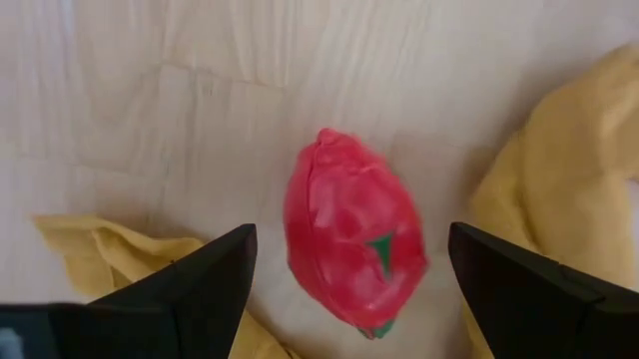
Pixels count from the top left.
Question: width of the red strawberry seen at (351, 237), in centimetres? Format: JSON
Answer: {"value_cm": 5.1}

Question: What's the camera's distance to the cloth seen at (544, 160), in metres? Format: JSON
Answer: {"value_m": 0.115}

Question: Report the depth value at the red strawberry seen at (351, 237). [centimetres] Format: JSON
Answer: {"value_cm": 9.4}

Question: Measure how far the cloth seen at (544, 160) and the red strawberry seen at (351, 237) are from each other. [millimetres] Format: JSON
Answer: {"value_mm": 78}

